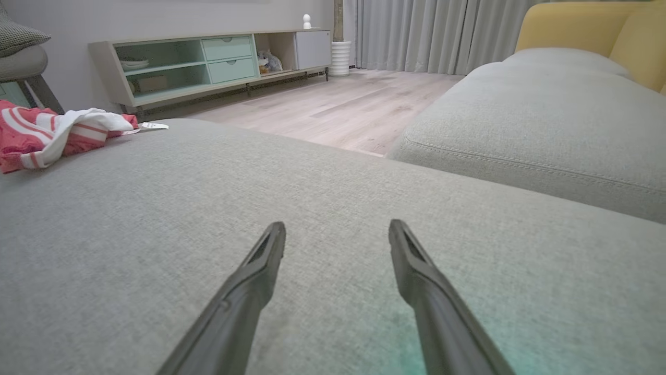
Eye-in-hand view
i need the depth for the point at <80, 225> Answer: Roughly 6.6 inches.
Is the point at <415, 348> at less than 9 inches from the camera? Answer: Yep.
How long would a straight line from the point at <62, 128> to the point at <262, 14> be? Answer: Roughly 107.2 inches.
